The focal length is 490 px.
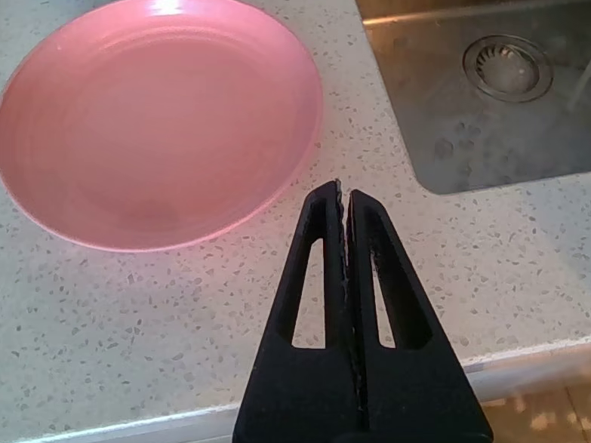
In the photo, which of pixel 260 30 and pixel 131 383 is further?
pixel 260 30

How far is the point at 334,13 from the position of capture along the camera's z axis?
384 millimetres

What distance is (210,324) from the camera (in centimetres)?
27.5

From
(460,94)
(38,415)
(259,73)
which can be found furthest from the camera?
(460,94)

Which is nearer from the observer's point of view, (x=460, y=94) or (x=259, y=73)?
(x=259, y=73)

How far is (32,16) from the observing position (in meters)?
0.378

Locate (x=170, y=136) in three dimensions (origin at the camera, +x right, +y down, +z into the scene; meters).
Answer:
(-0.086, -0.058, 0.335)

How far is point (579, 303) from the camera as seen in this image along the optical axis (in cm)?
27.9

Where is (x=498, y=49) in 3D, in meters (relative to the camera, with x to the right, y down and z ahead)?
(0.261, -0.222, 0.632)

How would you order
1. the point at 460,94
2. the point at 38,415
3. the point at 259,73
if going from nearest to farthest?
1. the point at 38,415
2. the point at 259,73
3. the point at 460,94

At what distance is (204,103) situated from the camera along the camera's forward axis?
1.129ft

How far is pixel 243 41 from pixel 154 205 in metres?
0.136

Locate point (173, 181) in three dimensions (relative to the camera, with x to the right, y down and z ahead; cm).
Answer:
(-7.9, -2.6, 31.7)

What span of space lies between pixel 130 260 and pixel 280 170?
0.105 meters

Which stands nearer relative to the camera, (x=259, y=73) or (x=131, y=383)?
(x=131, y=383)

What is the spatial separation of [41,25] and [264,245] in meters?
0.256

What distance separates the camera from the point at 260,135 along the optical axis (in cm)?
32.2

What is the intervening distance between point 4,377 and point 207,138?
18.5 cm

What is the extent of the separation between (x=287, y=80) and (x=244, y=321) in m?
0.163

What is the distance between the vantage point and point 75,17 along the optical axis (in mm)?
357

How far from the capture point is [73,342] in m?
0.269

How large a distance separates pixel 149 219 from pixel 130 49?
0.484ft

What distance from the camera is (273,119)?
0.325 metres
